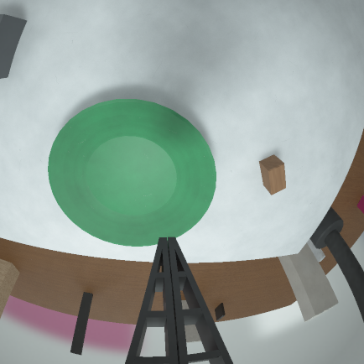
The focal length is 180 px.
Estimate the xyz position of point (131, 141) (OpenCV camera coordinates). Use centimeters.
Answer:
(-5.1, -4.1, 17.8)

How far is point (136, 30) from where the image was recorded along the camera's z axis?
0.406 feet

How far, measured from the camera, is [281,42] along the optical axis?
13.9 cm

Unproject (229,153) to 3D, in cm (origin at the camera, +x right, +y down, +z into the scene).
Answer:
(5.5, -3.2, 20.3)

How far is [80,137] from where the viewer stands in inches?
6.14

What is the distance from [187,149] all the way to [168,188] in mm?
55

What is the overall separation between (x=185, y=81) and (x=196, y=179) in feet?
0.33

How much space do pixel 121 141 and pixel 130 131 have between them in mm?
16

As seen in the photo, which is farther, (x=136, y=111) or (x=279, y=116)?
(x=279, y=116)

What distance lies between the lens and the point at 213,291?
7.942 ft

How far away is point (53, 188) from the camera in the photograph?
16.9cm

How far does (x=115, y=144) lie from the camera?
0.18 metres

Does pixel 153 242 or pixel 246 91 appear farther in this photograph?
pixel 153 242

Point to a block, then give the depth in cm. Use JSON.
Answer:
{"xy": [273, 175], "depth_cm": 19.5}

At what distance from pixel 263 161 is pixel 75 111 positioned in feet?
0.72

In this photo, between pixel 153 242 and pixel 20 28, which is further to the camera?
pixel 153 242

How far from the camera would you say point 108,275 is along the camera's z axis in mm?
1926

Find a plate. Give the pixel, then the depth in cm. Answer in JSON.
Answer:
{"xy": [132, 172], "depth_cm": 19.6}

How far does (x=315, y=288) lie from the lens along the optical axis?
85.9 cm
